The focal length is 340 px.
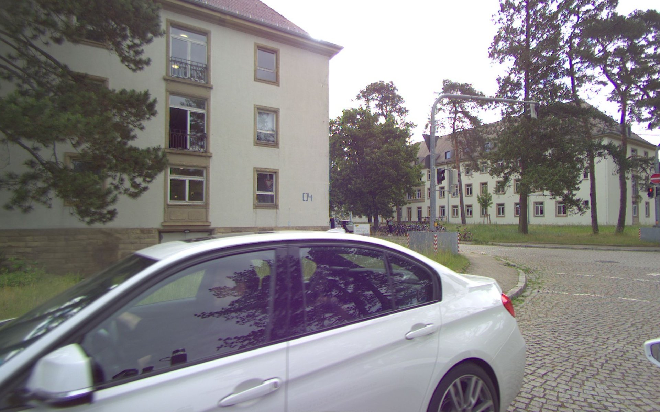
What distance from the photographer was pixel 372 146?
32.4 meters

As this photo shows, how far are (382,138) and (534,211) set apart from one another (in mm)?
28915

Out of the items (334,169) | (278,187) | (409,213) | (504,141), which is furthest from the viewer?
(409,213)

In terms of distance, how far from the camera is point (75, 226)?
48.8 ft

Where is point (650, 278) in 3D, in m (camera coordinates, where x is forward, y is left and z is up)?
(8.59, -8.06, -1.70)

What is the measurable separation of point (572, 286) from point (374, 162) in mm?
27746

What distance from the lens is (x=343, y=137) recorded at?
32.7 meters

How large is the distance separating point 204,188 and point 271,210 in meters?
3.83

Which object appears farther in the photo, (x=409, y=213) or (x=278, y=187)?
(x=409, y=213)

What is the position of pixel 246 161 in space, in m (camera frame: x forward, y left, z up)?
(18.86, 4.79, 2.51)

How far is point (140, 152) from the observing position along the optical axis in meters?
11.3

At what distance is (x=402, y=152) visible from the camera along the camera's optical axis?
3254cm

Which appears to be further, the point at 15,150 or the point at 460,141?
the point at 460,141

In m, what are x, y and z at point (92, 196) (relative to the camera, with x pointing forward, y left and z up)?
(9.08, 6.45, 0.30)

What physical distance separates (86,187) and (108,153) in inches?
98.8

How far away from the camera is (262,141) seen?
19.3m

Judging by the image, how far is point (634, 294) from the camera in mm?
6791

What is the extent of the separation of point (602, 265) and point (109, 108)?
16560 mm

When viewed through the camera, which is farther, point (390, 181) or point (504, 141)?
point (390, 181)

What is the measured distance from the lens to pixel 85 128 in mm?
8821

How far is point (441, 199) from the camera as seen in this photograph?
6416cm

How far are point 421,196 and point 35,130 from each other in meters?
65.7

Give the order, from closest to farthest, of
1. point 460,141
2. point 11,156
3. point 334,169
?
point 11,156 < point 334,169 < point 460,141
